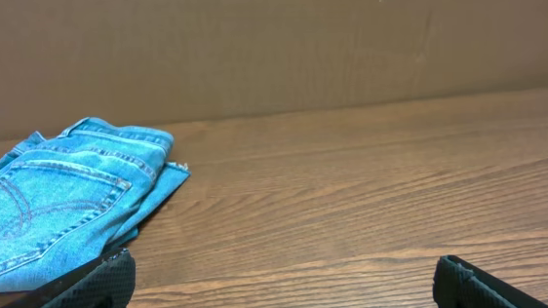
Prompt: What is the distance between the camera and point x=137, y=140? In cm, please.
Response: 43.3 cm.

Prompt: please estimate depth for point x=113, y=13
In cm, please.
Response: 50.3 cm.

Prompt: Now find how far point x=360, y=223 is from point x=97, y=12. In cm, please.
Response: 50.0 cm.

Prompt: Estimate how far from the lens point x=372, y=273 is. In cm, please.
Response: 28.8 cm.

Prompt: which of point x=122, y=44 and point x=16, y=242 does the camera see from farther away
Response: Point x=122, y=44.

